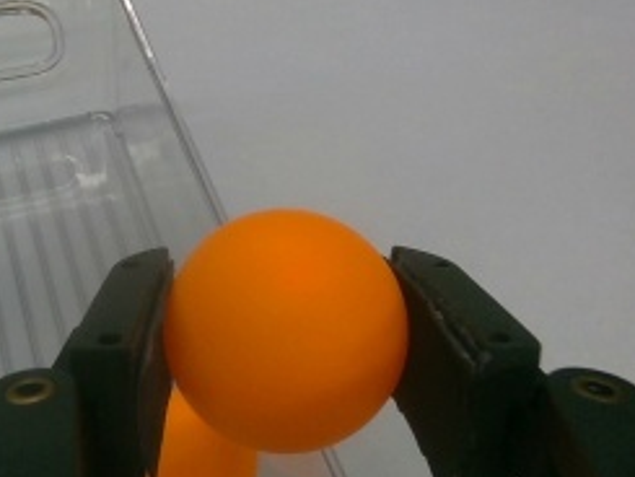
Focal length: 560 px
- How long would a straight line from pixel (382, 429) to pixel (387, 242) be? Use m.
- 0.081 m
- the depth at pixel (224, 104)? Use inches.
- 10.6 in
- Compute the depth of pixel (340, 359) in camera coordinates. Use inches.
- 2.8 in
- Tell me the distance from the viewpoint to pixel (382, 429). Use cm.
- 20.2 cm
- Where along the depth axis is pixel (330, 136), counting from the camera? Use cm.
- 27.5 cm
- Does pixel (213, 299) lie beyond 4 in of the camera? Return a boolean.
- false
